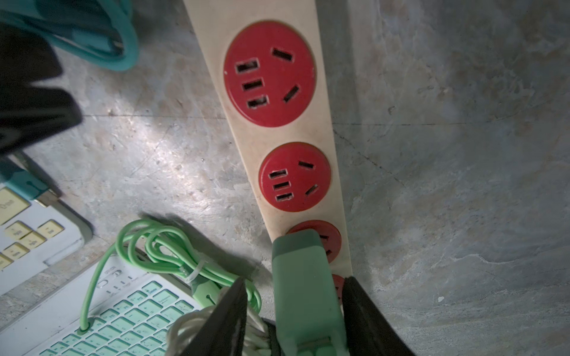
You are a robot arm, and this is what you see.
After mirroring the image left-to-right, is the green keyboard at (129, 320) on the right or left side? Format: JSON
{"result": "right"}
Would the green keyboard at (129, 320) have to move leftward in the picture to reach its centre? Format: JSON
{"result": "no"}
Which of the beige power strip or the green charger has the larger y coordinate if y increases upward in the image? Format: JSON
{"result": "the beige power strip"}
